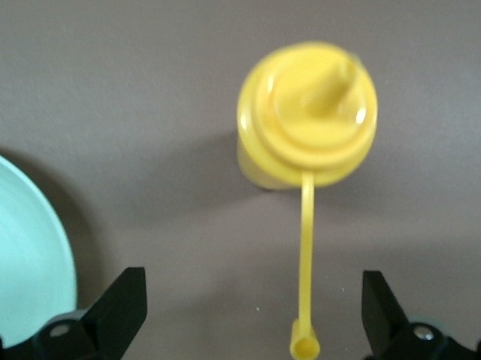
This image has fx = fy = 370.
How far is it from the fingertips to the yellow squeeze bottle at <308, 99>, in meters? Distance is 0.090 m.
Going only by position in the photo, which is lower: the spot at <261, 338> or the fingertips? In the photo, the spot at <261, 338> appears lower than the fingertips.
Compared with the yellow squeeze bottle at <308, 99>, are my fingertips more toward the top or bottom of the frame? The fingertips are nearer the bottom of the frame than the yellow squeeze bottle at <308, 99>.
